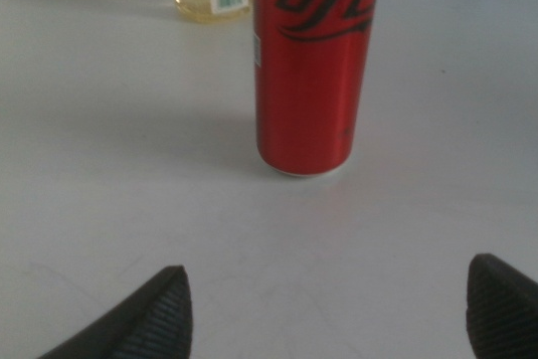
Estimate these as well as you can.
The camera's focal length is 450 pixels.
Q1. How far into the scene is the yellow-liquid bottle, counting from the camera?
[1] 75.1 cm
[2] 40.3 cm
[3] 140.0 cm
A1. [2]

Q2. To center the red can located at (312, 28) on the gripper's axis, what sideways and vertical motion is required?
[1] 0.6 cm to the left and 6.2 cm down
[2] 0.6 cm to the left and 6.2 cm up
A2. [2]

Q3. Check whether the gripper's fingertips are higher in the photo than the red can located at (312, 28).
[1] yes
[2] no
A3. [2]

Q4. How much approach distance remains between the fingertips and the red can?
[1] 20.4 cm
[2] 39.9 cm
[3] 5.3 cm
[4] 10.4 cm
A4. [4]

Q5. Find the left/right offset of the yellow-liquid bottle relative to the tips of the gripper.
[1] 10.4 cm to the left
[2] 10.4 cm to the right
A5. [1]

